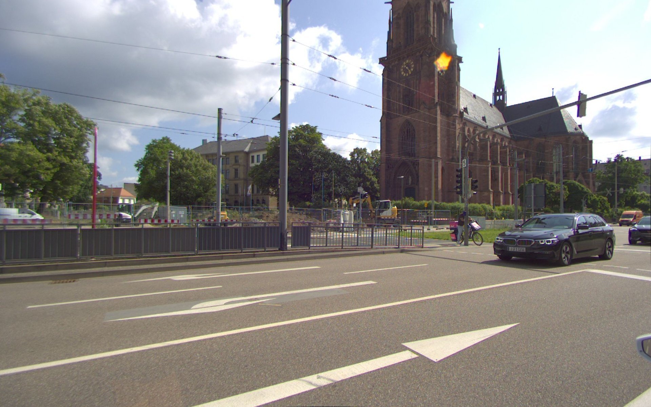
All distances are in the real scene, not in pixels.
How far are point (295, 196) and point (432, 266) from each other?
177 feet

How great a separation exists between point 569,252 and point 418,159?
5402cm

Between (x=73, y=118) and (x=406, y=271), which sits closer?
(x=406, y=271)

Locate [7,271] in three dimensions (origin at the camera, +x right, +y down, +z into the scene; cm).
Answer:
(-749, 147, 780)

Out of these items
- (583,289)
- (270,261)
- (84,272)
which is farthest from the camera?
(270,261)

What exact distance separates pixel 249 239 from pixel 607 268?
32.4 ft

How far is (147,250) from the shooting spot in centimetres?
939

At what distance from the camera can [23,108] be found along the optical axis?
51.6 meters

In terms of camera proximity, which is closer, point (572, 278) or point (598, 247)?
point (572, 278)

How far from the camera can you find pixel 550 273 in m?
7.72

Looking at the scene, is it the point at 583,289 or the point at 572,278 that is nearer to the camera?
the point at 583,289

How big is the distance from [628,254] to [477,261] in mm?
5968

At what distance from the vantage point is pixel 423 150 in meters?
61.8

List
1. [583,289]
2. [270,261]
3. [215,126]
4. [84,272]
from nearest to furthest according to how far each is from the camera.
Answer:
[583,289], [84,272], [270,261], [215,126]

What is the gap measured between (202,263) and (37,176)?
6345cm

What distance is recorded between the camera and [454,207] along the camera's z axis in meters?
48.0

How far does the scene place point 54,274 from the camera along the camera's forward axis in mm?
7872

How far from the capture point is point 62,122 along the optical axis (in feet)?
174

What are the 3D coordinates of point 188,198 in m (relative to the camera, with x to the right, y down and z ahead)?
(-32.84, -1.74, 78.44)

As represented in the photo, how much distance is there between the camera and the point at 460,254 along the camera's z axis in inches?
448

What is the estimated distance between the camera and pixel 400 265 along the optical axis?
9234 mm

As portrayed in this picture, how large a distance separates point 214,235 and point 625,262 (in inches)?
464

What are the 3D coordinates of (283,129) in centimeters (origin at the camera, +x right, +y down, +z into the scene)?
(-152, -255, 1154)
